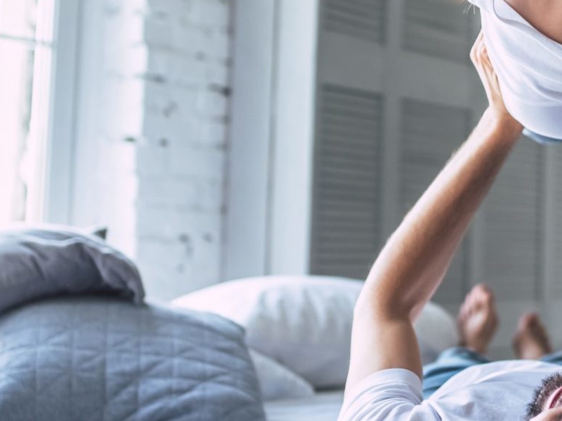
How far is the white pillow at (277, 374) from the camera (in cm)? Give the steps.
Edges: (248, 352), (315, 393)
Actual span ≈ 15.4 cm
Span in the image = √((315 − 248)² + (393 − 352)²) = 79 px
Focal length ≈ 1200 px
Distance from the camera = focal length × actual span / span in the image = 1200 × 15.4 / 79 = 233.9 cm
